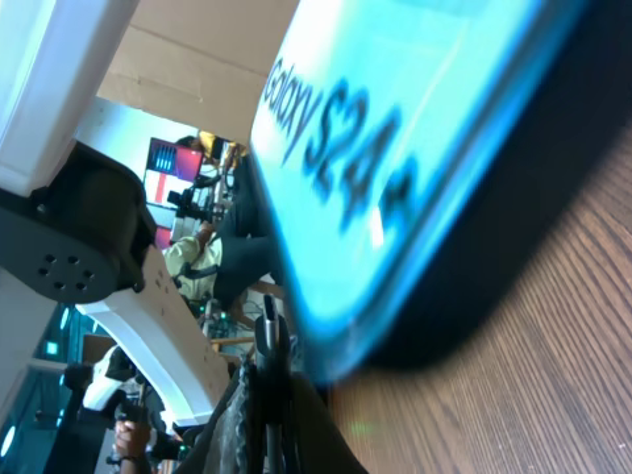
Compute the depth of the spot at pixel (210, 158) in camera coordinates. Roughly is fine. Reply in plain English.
The distance between the lens and the spot at pixel (210, 158) is 136 in.
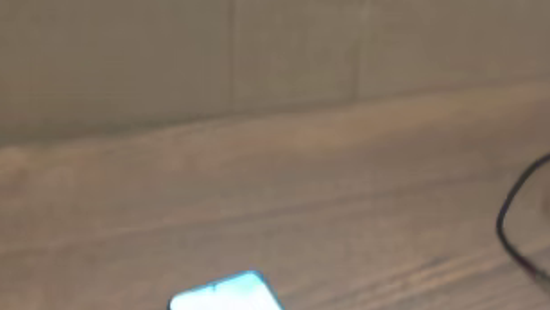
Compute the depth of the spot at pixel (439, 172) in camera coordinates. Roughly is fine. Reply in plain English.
The distance between the lens and the spot at pixel (439, 172) is 23 in.
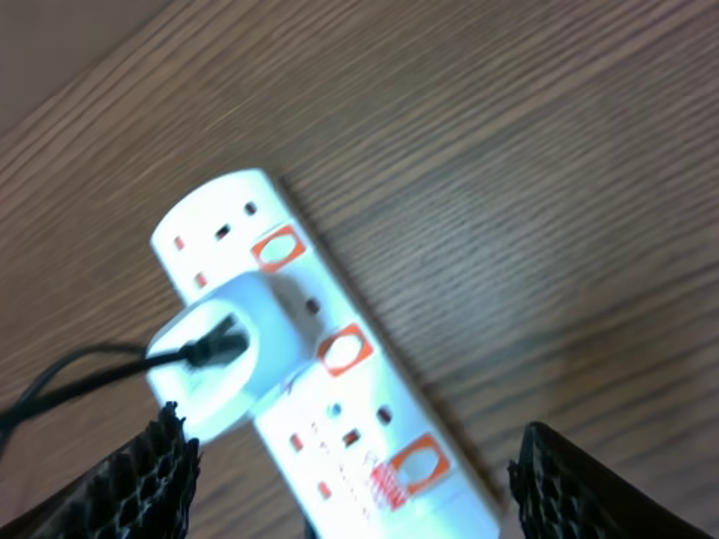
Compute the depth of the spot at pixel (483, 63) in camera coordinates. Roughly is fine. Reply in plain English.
The distance between the lens and the spot at pixel (483, 63) is 9 in.
